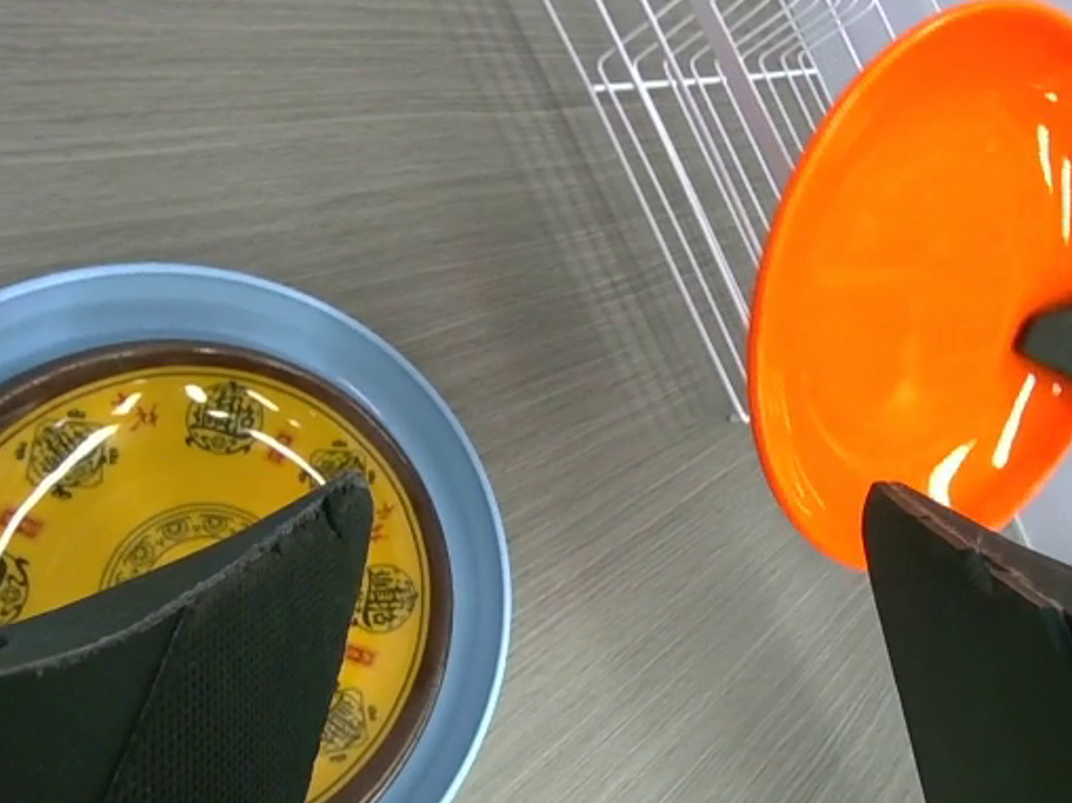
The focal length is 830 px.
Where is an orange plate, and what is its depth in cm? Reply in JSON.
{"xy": [961, 199], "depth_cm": 22.9}
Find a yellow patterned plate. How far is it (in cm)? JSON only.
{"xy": [118, 460], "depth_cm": 23.5}
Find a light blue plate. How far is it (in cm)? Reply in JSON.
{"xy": [24, 325], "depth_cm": 22.4}
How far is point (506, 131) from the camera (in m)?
0.412
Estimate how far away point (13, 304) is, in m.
0.221
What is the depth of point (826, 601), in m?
0.476
